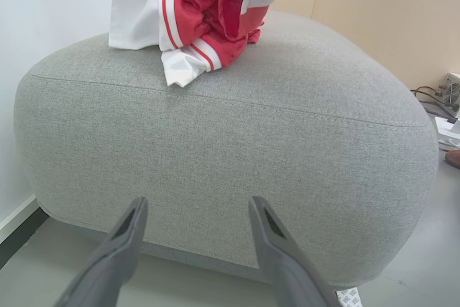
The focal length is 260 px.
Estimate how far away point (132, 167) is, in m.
0.31
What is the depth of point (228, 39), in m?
0.29
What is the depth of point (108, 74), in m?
0.30
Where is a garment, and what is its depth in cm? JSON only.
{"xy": [202, 28], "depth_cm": 28.2}
